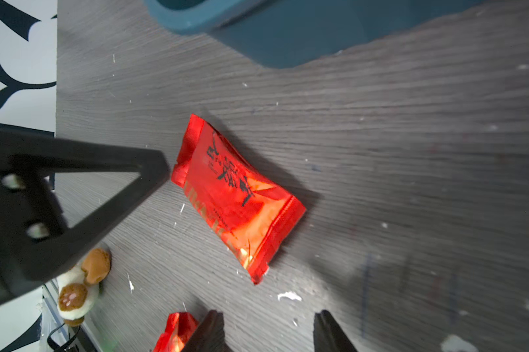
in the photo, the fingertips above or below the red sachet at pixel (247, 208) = below
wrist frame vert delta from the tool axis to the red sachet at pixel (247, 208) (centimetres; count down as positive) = -3
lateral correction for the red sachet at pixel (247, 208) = left
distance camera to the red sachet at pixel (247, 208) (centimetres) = 12
